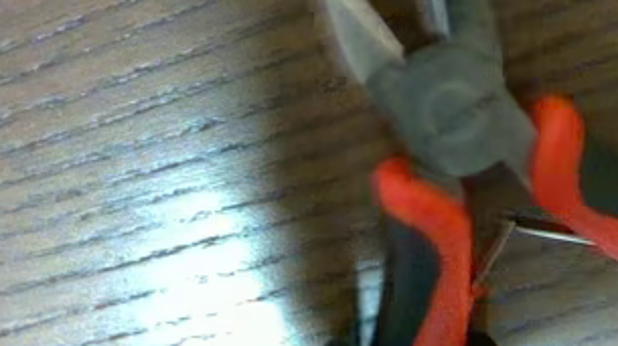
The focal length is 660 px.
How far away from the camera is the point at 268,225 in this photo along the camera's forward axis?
93 mm

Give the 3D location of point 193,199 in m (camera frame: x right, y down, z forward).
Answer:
(-0.015, 0.003, 0.092)

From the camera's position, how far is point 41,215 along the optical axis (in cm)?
9.7

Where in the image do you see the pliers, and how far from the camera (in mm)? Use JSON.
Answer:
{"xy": [460, 118], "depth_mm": 79}

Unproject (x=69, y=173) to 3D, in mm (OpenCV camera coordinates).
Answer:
(-31, 0, 94)

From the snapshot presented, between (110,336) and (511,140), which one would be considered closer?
(511,140)

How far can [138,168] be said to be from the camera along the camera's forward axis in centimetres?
9.2

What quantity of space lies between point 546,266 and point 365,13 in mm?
42

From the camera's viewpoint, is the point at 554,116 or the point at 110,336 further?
the point at 110,336

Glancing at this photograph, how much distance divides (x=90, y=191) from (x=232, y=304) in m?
0.03

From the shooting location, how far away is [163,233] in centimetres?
9.5

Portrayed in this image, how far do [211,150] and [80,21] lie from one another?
23 mm

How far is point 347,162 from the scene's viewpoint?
8.7cm

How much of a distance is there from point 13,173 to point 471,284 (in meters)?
0.06

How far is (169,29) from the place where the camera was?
8.4 centimetres

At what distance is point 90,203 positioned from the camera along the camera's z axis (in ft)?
0.31

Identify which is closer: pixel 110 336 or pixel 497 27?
pixel 497 27

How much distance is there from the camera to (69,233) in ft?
0.32
